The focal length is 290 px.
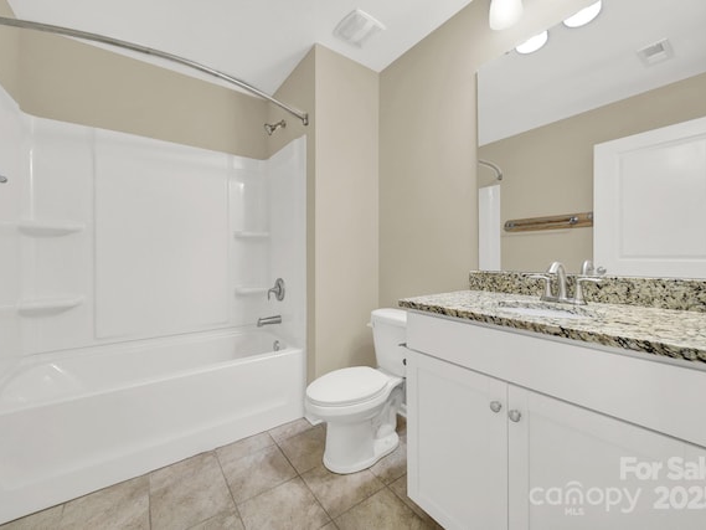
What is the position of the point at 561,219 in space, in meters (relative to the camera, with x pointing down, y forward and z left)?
(-0.19, 1.21, -0.86)

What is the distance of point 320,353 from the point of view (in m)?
1.85

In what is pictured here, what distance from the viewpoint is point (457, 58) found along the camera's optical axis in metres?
1.61

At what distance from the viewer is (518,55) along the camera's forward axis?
136 centimetres

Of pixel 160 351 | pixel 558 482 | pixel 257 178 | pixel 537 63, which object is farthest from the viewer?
pixel 257 178

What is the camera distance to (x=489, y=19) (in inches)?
56.6

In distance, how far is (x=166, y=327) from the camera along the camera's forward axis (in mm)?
2096

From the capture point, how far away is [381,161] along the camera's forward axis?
2.10 m

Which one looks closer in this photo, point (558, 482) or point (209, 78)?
point (558, 482)

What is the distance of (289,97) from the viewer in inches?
84.9

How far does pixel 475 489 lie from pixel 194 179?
96.8 inches

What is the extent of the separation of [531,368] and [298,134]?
1917 mm

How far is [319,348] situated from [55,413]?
1.24 metres

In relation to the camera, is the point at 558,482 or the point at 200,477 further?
the point at 200,477

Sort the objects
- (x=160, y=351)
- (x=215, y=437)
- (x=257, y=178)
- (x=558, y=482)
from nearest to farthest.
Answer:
(x=558, y=482) < (x=215, y=437) < (x=160, y=351) < (x=257, y=178)

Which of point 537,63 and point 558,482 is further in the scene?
point 537,63

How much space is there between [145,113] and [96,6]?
596 millimetres

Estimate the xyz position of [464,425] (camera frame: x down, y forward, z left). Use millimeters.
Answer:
(522, 951, -364)

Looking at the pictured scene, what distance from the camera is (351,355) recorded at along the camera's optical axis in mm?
2000

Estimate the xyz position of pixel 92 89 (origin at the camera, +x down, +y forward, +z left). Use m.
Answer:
(-1.15, 1.89, 1.71)

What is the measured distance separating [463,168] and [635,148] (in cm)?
69

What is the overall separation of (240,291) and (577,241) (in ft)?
7.17

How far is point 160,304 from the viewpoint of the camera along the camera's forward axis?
2.08 metres
